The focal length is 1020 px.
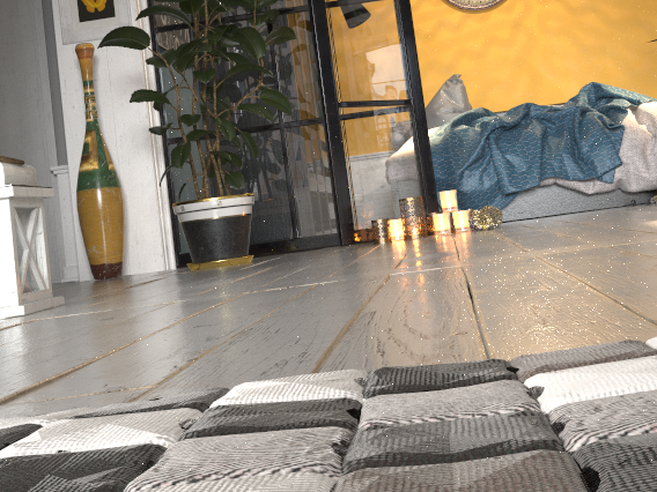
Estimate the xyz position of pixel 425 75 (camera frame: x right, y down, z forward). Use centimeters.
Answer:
(73, -129, 768)

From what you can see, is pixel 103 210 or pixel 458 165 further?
pixel 458 165

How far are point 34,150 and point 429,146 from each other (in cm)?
212

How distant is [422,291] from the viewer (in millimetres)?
1675

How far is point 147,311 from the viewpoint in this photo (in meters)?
2.13

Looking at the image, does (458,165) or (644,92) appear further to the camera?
(644,92)

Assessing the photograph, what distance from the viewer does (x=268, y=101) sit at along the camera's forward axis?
468 centimetres

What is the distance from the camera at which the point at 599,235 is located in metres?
2.75

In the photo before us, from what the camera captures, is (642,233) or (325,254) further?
(325,254)

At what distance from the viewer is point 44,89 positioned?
5.41 m

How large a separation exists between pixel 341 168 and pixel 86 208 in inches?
47.1

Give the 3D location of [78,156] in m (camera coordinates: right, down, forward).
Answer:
(-1.24, -0.45, 5.10)

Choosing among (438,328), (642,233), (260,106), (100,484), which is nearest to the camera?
(100,484)

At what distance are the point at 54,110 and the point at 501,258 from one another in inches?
143

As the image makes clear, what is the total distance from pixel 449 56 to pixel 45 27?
3.35m

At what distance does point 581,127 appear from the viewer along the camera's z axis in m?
5.48

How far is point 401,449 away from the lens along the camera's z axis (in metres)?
0.49

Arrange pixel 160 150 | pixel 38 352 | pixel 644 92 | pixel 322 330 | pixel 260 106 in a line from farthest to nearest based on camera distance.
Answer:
pixel 644 92
pixel 160 150
pixel 260 106
pixel 38 352
pixel 322 330

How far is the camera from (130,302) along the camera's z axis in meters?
2.59

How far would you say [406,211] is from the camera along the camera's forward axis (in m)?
4.93

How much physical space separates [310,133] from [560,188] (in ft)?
4.63

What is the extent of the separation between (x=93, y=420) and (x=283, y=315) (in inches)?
35.9

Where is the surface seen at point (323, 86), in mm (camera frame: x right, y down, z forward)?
(-25, -730, 4642)
